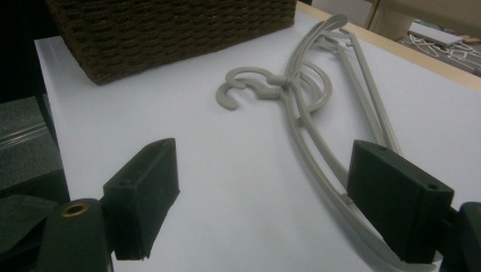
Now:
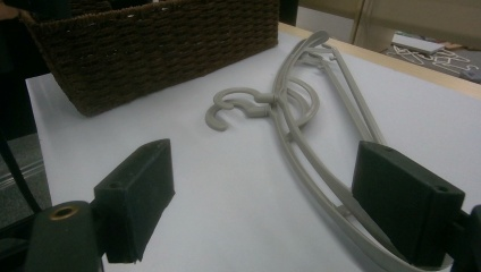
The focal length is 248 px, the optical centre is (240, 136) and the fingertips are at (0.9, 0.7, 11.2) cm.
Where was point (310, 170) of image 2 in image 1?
[317, 157]
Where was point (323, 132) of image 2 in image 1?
[334, 119]
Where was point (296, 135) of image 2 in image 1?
[307, 121]
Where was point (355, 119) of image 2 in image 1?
[366, 109]
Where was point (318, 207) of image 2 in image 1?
[322, 194]
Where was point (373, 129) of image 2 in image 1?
[383, 121]
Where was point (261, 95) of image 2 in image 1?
[274, 77]
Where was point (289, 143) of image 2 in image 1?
[299, 128]
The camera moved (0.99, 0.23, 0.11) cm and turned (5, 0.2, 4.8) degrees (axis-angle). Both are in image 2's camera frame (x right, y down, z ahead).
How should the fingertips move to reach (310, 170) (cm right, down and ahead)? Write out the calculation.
Match in image 1: (317, 157)
Lens distortion: small
With the camera's turn undone = (317, 157) rotated by (-5, -0.2, -4.8) degrees = (319, 172)
Shift in x = 319 - 310 = 9 px, too small to triangulate
Depth by eye ≈ 25.5 cm
Right of the camera = (x - centre x) × depth / focal length = (310 - 240) × 25.5 / 248 = 7.2 cm
Down from the camera = (y - centre y) × depth / focal length = (170 - 136) × 25.5 / 248 = 3.5 cm
Offset = (right, down, depth) - fingertips = (7.2, 3.5, 25.5) - (0.9, 0.7, 11.2) = (6.3, 2.8, 14.3) cm
Between the fingers? no
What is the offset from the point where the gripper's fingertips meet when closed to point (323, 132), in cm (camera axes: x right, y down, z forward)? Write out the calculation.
Match in image 1: (334, 119)
Lens distortion: small
With the camera's turn undone = (334, 119) rotated by (-5, -0.2, -4.8) degrees = (332, 133)
Shift in x = 332 - 323 = 9 px, too small to triangulate
Depth by eye ≈ 29.8 cm
Right of the camera = (x - centre x) × depth / focal length = (323 - 240) × 29.8 / 248 = 10.0 cm
Down from the camera = (y - centre y) × depth / focal length = (132 - 136) × 29.8 / 248 = -0.5 cm
Offset = (right, down, depth) - fingertips = (10.0, -0.5, 29.8) - (0.9, 0.7, 11.2) = (9.1, -1.2, 18.6) cm
Between the fingers? no
